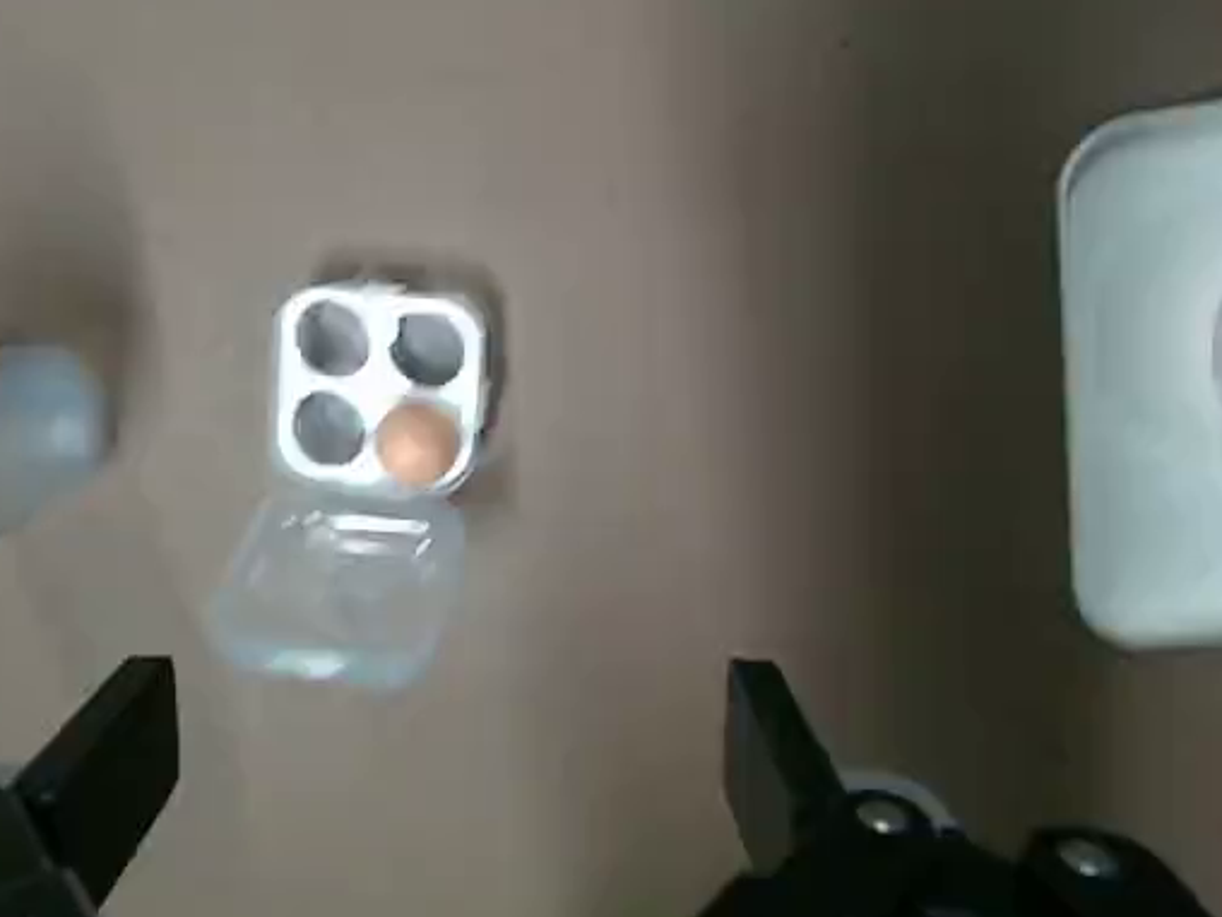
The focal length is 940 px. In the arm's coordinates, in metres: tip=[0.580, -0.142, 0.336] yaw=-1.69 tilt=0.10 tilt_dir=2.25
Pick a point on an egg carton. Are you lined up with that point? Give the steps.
Egg carton: pixel (371, 393)
Going straight down, the gripper lands at: (546, 340)
Offset right in the image ≈ -0.087 m
Offset up in the image ≈ -0.023 m
Image right, in the arm's axes = (cos(yaw), sin(yaw)) = (cos(-1.69), sin(-1.69)) = (-0.119, -0.993)
Image up, in the arm's axes = (-sin(yaw), cos(yaw)) = (0.993, -0.119)
Move = offset right × image right + offset up × image up = -0.087 × (-0.119, -0.993) + (-0.023) × (0.993, -0.119) = (-0.012, 0.089) m
New position = tip + move = (0.580, -0.142) + (-0.012, 0.089) = (0.568, -0.053) m
Distance to move = √((-0.012)² + 0.089²) = 0.090 m
Lined up (within 0.02 m)? 0.090 ≥ 0.02, so no
